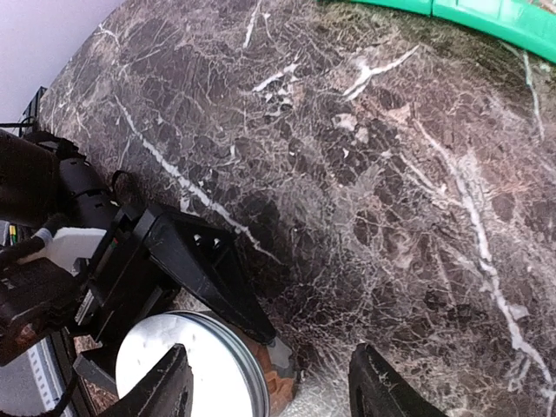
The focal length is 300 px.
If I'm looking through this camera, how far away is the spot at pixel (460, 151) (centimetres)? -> 15.0 centimetres
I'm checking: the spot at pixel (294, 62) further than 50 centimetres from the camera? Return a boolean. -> false
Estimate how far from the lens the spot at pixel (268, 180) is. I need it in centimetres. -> 19.5 centimetres
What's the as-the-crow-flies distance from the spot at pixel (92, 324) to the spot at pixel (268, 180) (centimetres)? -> 15.3 centimetres
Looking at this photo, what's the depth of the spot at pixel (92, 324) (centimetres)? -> 16.1 centimetres
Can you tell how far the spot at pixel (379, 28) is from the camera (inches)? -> 7.5 inches
